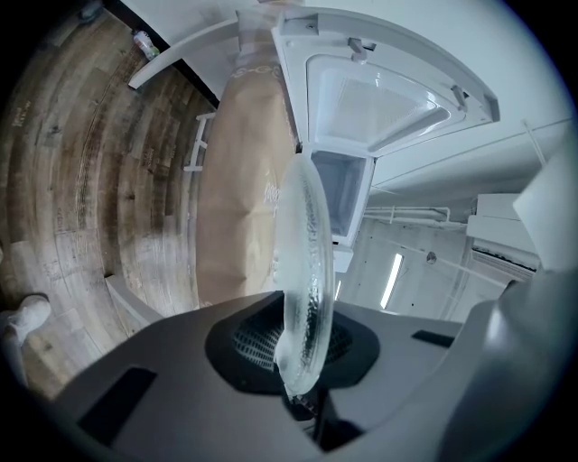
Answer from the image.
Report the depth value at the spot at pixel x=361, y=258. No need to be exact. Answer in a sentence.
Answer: The z-distance from the camera to the spot at pixel x=361, y=258 is 502 centimeters.
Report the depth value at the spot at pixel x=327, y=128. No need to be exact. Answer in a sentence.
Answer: The z-distance from the camera to the spot at pixel x=327, y=128 is 25 centimeters.
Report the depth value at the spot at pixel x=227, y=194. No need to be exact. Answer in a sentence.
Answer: The z-distance from the camera to the spot at pixel x=227, y=194 is 13 centimeters.
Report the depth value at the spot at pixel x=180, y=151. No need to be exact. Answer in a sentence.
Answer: The z-distance from the camera to the spot at pixel x=180, y=151 is 65 centimeters.
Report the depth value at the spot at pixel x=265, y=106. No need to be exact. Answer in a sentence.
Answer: The z-distance from the camera to the spot at pixel x=265, y=106 is 12 centimeters.
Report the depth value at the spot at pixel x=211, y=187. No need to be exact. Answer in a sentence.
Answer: The z-distance from the camera to the spot at pixel x=211, y=187 is 13 centimeters.
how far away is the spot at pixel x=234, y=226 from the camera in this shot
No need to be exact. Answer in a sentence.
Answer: The spot at pixel x=234, y=226 has a depth from the camera of 14 centimeters.
